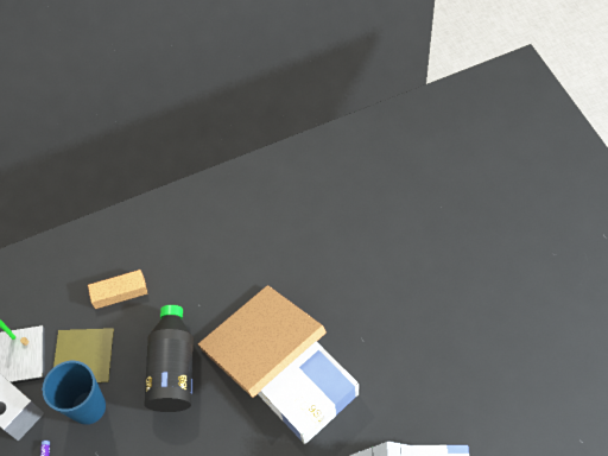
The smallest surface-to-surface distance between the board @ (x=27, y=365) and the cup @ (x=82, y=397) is 54 mm.
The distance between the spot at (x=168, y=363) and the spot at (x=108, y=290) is 165 mm.
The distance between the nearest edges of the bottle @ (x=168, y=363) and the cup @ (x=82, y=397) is 56 mm.
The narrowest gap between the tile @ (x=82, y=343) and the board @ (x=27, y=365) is 12 mm.
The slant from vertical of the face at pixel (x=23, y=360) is 90 degrees.
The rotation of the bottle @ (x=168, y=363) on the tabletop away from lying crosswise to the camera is 88 degrees.
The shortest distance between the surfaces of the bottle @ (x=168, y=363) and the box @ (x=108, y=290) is 49 mm.
